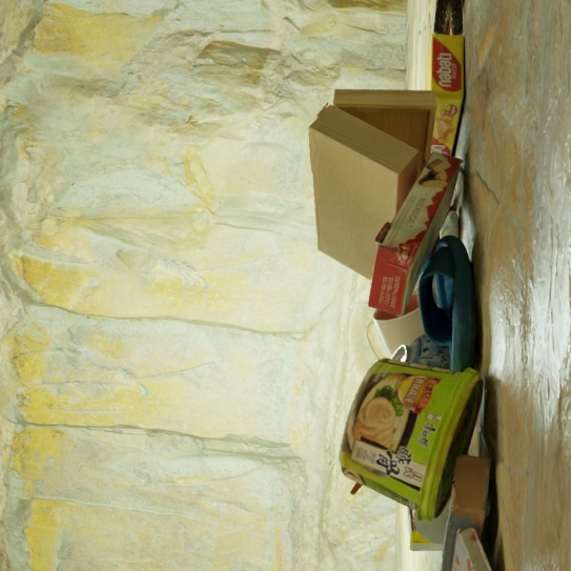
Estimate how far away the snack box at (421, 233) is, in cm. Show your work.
Edge pixels: (443, 154), (377, 312)
Physical span ≈ 18.8 cm
Span in the image = √((443 − 377)² + (312 − 154)²) = 171 px
Focal length ≈ 960 px
Distance = focal length × physical span / span in the image = 960 × 18.8 / 171 = 105.5 cm
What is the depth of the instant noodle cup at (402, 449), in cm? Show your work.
Edge pixels: (471, 368), (416, 519)
Physical span ≈ 14.8 cm
Span in the image = √((471 − 416)² + (519 − 368)²) = 161 px
Distance = focal length × physical span / span in the image = 960 × 14.8 / 161 = 88.2 cm
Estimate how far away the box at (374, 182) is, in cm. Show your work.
Edge pixels: (430, 90), (346, 267)
Physical span ≈ 24.4 cm
Span in the image = √((430 − 346)² + (267 − 90)²) = 196 px
Distance = focal length × physical span / span in the image = 960 × 24.4 / 196 = 119.5 cm
